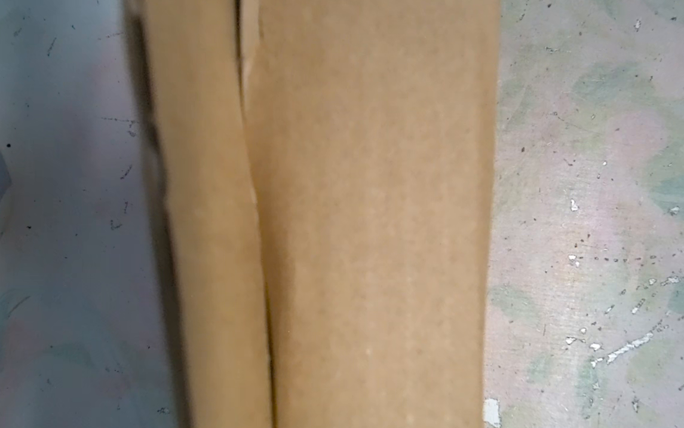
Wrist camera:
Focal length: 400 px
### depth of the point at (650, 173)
236 mm

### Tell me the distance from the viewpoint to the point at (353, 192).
66 mm

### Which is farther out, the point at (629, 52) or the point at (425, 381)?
the point at (629, 52)

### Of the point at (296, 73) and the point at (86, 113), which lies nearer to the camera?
the point at (296, 73)

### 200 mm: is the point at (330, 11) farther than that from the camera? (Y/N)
N

